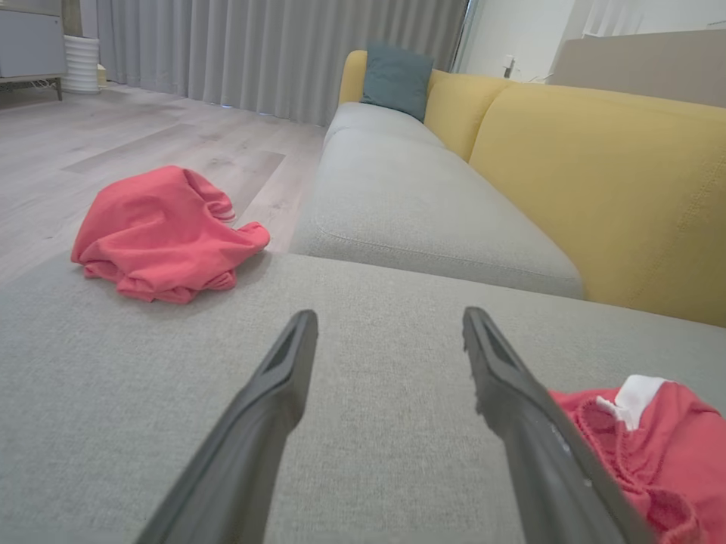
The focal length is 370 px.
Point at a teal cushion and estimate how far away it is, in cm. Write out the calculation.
Position in the image: (399, 69)
Edges: (365, 73), (426, 89)
Size in pixels = √((426 − 365)² + (89 − 73)²) = 63 px
True size ≈ 43.0 cm
Depth = focal length × true size / size in pixels = 370 × 43.0 / 63 = 252.5 cm
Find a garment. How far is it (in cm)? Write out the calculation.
Position in the image: (157, 244)
Edges: (100, 191), (224, 289)
Size in pixels = √((224 − 100)² + (289 − 191)²) = 158 px
True size ≈ 15.2 cm
Depth = focal length × true size / size in pixels = 370 × 15.2 / 158 = 35.6 cm
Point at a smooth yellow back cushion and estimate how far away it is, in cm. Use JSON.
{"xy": [675, 190], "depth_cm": 60.6}
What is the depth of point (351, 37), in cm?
316.3
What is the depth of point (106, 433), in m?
0.205
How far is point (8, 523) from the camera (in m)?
0.160
